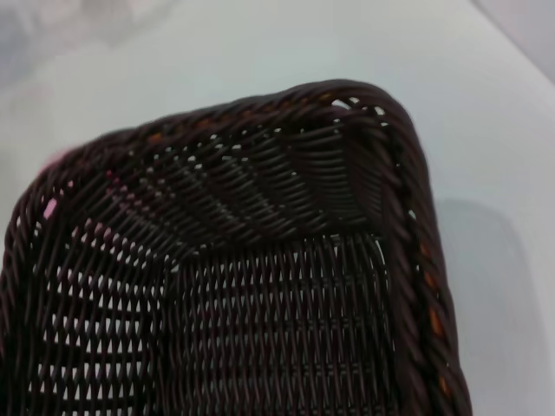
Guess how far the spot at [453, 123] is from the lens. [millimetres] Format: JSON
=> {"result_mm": 374}
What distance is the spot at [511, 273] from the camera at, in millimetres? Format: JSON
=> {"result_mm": 326}
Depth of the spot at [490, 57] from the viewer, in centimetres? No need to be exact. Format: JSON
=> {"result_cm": 39}
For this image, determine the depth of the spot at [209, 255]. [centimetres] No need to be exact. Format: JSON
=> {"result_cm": 37}
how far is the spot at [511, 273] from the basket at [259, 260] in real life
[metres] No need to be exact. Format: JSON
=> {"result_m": 0.16}
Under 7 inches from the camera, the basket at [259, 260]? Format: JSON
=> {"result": false}
